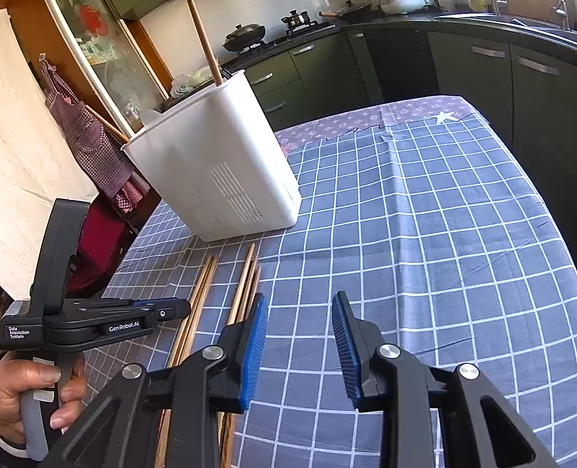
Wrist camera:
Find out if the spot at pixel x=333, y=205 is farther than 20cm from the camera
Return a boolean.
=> true
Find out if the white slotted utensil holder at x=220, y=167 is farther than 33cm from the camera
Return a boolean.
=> false
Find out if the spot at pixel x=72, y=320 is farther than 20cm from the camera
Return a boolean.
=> false
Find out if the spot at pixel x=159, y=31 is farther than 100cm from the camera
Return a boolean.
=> true
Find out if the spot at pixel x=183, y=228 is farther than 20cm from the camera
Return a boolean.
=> true
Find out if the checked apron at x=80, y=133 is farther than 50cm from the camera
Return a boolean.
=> true
